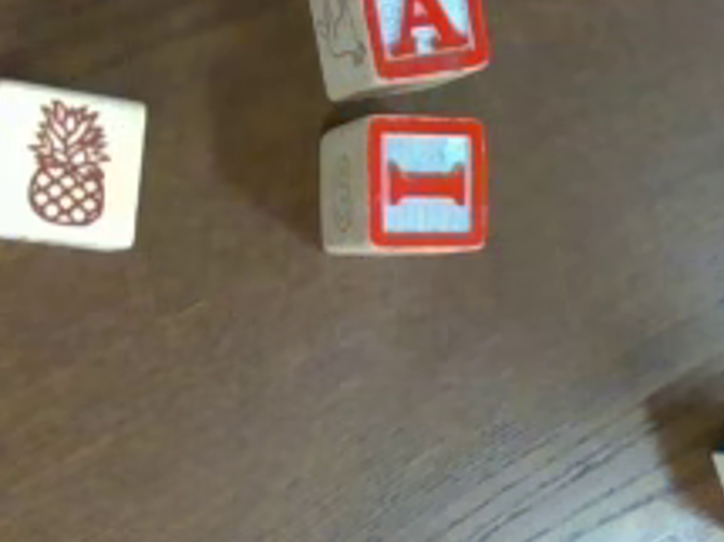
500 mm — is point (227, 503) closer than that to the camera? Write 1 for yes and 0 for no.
1
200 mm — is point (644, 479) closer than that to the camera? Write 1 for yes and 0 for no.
0
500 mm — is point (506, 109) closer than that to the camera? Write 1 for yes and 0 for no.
1
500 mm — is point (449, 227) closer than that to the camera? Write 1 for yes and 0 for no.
1
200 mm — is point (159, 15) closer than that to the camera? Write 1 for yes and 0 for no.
0
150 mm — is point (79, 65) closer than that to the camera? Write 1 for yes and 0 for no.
0
